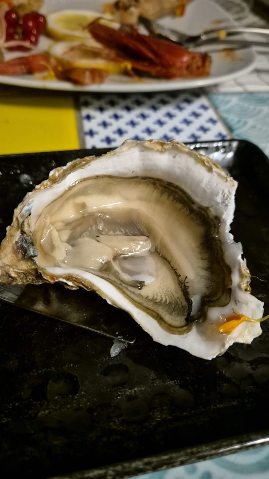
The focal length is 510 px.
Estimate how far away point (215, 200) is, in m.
0.226
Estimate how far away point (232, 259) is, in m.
0.219
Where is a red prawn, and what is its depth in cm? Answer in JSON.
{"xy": [152, 53], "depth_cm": 35.7}
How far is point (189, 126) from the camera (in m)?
0.345
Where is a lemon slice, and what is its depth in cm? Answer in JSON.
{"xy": [85, 57], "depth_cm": 35.9}
